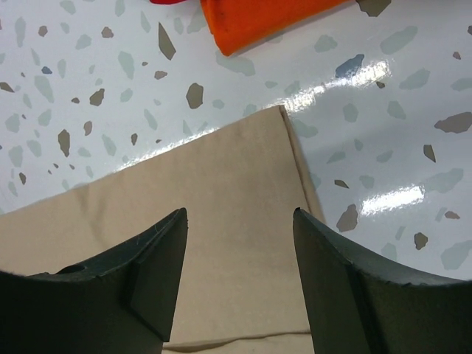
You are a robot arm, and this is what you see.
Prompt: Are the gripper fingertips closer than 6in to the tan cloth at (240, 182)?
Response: yes

